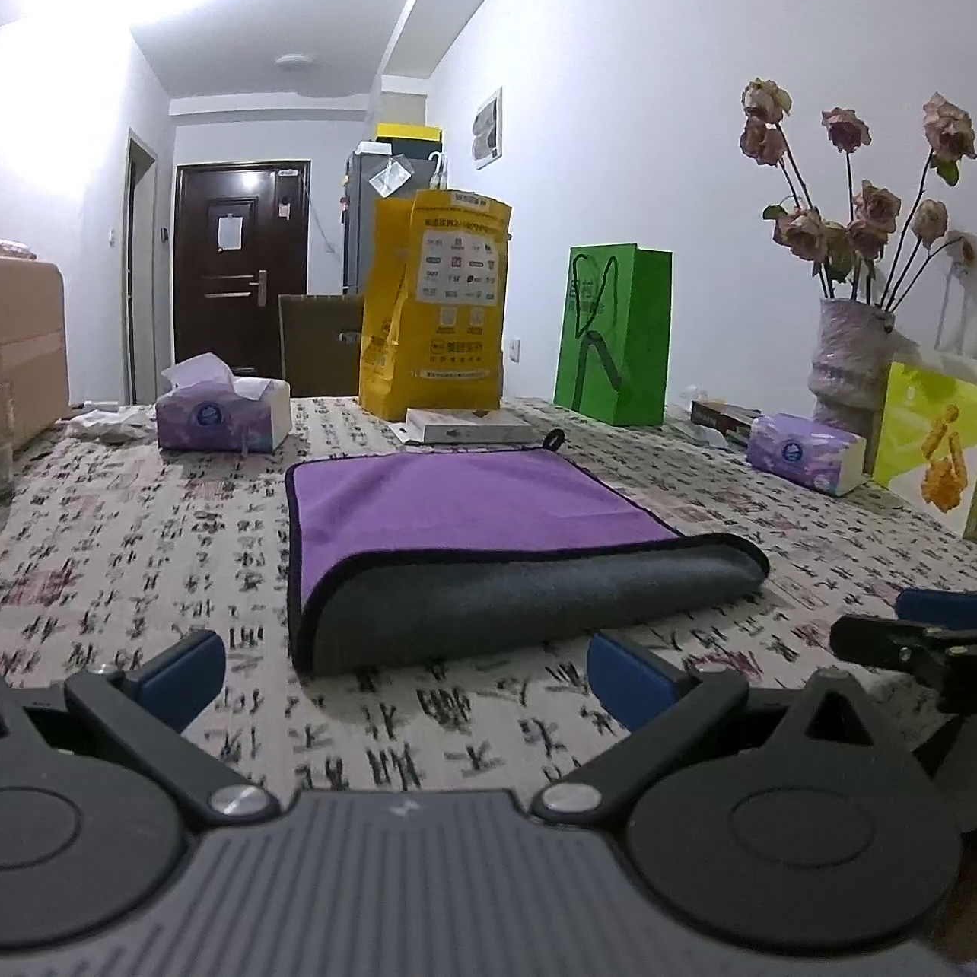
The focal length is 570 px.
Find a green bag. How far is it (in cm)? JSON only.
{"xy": [611, 377], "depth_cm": 77.4}
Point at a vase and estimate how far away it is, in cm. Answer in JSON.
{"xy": [857, 339], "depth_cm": 56.9}
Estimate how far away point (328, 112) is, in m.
3.917
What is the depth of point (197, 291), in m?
4.330
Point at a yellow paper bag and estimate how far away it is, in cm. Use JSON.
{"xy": [434, 294], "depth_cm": 67.5}
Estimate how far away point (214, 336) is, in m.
4.458
